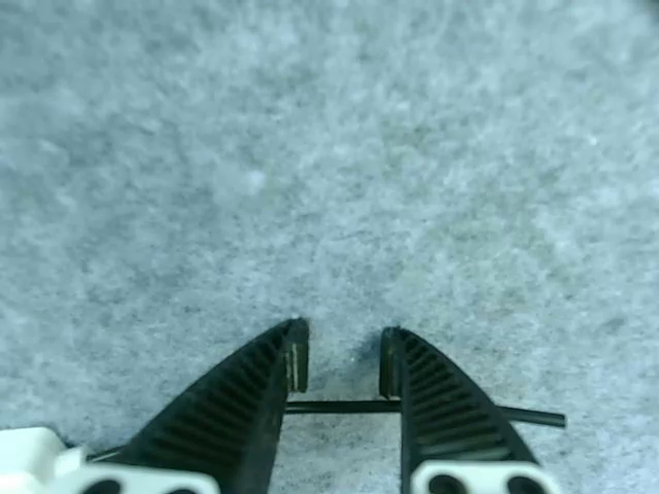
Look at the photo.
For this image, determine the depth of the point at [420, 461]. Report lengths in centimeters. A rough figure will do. approx. 8 centimeters
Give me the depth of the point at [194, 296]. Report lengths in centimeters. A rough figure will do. approx. 11 centimeters
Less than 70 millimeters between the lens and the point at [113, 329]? no
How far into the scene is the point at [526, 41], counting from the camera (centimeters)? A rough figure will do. approx. 8 centimeters
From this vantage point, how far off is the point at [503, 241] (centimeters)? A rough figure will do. approx. 10 centimeters
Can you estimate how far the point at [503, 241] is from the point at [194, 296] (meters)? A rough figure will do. approx. 0.07 meters
